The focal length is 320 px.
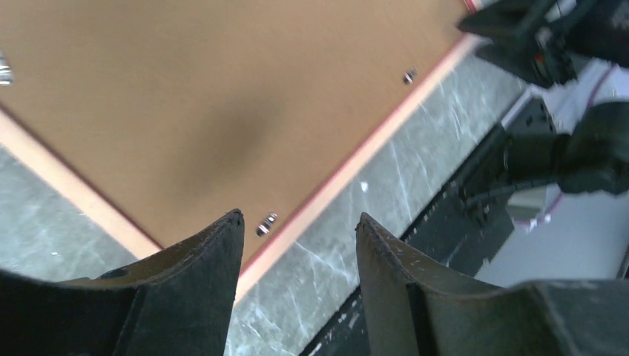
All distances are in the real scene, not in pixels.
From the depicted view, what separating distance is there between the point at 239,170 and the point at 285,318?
5.66 inches

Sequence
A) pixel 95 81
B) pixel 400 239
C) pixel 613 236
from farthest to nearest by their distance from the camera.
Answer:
pixel 613 236
pixel 400 239
pixel 95 81

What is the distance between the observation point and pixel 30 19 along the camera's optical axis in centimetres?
21.1

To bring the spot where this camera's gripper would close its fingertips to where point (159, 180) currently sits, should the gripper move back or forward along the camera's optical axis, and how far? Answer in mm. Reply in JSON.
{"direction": "forward", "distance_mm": 98}

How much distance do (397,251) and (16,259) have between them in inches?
9.99

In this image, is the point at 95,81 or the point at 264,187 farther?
the point at 264,187

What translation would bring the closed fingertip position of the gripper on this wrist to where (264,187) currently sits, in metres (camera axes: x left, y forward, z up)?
(0.037, 0.134, 0.011)

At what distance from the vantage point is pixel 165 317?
0.070m

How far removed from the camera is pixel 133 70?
23.7cm

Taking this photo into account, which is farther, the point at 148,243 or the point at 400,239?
the point at 400,239

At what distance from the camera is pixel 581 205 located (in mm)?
504

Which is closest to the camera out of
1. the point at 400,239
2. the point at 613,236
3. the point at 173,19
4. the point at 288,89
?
the point at 173,19

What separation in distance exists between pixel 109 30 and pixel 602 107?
17.74 inches

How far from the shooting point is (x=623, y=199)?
0.563 metres

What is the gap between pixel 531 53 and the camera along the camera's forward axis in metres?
0.278

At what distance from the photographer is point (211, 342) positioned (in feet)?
0.334

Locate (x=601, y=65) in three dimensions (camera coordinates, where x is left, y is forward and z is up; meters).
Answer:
(-0.466, 0.514, 0.186)

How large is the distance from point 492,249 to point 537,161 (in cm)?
12.4

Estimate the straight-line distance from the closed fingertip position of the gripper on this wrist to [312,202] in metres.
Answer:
0.152

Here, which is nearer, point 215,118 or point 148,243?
point 148,243

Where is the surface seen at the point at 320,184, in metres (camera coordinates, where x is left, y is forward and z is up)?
(-0.007, 0.308, -0.004)

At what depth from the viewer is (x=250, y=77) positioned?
27.5cm

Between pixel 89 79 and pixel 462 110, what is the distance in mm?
377

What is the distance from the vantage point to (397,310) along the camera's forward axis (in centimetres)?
7.7

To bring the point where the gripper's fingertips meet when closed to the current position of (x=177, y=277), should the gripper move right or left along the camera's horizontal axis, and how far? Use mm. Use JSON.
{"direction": "left", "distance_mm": 26}

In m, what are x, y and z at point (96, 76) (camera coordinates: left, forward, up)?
(0.156, 0.227, 0.074)

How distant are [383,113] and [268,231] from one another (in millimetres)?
169
